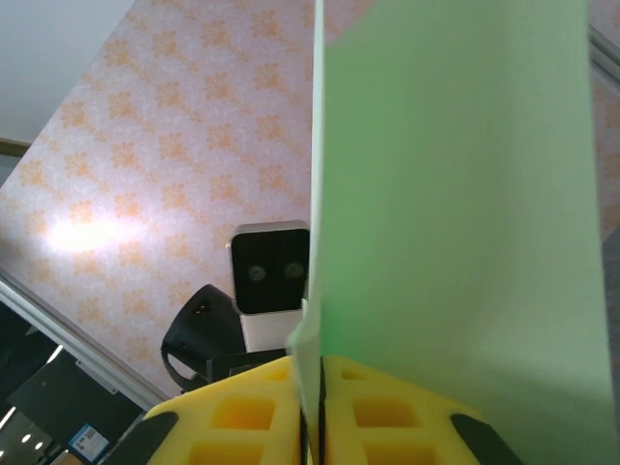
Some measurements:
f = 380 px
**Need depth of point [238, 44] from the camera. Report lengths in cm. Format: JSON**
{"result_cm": 69.8}

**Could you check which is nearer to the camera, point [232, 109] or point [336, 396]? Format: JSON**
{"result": "point [336, 396]"}

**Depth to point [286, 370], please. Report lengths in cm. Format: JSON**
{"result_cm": 8.0}

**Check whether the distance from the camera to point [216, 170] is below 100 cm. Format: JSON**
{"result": true}

